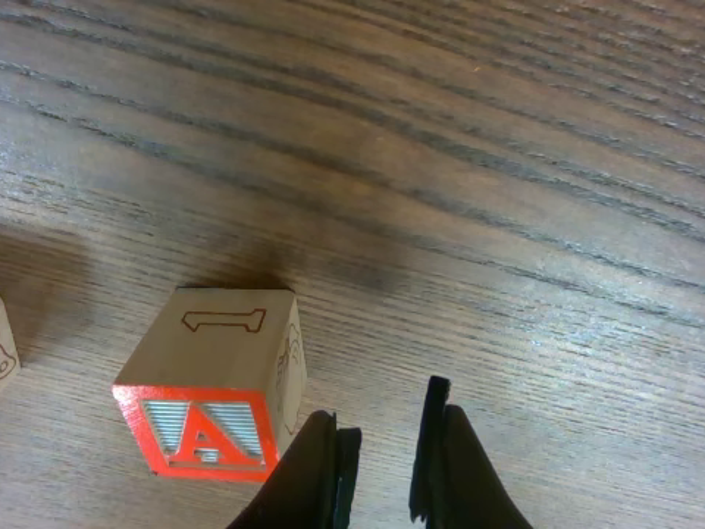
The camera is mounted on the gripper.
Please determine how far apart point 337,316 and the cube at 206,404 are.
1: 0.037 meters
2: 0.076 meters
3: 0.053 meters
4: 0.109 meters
1
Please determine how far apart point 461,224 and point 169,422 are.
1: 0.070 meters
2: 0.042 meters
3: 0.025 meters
1
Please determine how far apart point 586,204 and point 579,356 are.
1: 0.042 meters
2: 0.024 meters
1
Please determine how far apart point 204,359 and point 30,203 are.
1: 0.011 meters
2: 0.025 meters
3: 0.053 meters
3
